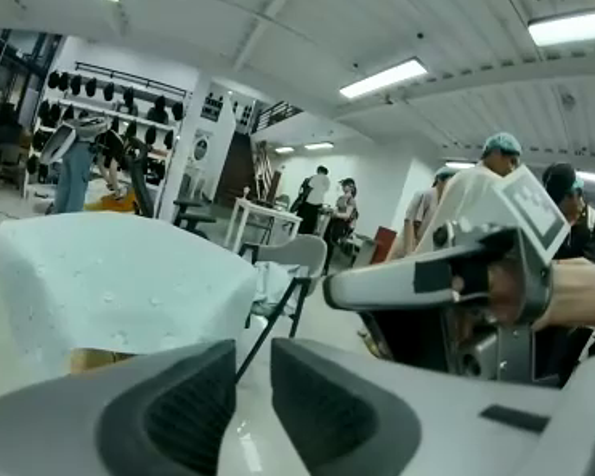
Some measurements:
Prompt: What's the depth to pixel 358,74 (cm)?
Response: Looks like 290 centimeters.

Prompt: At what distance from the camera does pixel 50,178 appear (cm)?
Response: 219 centimeters.

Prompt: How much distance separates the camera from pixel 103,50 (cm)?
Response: Looks like 516 centimeters.

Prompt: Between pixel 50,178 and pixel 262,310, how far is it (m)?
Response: I get 3.53 meters.

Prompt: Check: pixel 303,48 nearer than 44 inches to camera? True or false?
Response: False

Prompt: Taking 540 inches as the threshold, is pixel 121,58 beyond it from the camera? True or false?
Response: False

